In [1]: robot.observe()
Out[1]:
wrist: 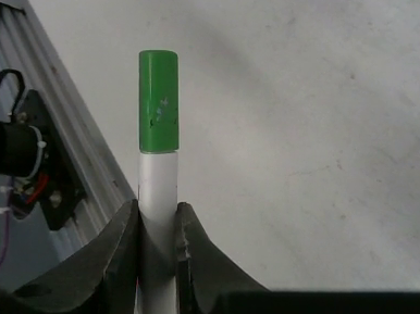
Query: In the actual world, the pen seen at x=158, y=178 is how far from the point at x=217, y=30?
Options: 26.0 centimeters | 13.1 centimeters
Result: 26.0 centimeters
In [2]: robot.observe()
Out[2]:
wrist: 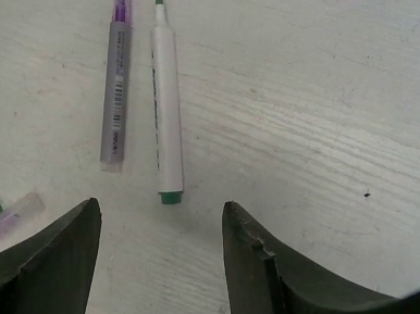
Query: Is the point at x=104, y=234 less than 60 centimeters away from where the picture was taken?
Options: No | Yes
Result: Yes
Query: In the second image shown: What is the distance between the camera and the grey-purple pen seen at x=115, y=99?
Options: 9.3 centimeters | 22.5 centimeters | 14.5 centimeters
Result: 22.5 centimeters
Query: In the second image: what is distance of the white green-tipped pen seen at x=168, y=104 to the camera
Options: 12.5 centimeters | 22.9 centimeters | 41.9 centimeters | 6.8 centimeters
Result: 22.9 centimeters
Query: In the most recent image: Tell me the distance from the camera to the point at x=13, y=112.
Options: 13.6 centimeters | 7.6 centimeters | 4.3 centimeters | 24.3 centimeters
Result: 24.3 centimeters
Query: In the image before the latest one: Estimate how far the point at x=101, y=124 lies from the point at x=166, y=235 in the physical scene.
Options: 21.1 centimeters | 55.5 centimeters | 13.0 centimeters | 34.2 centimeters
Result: 34.2 centimeters
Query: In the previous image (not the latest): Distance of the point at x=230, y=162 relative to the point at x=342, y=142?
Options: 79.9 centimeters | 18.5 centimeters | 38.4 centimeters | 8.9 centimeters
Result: 8.9 centimeters
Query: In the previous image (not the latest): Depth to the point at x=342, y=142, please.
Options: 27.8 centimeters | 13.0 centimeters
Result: 27.8 centimeters
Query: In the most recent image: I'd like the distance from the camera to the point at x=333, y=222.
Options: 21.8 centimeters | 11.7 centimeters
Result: 21.8 centimeters
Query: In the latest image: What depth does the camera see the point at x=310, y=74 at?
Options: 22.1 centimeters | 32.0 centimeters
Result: 22.1 centimeters
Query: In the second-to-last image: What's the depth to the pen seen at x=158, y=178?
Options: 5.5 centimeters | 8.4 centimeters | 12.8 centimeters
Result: 12.8 centimeters
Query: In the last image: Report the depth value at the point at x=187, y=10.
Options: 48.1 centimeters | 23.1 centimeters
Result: 23.1 centimeters
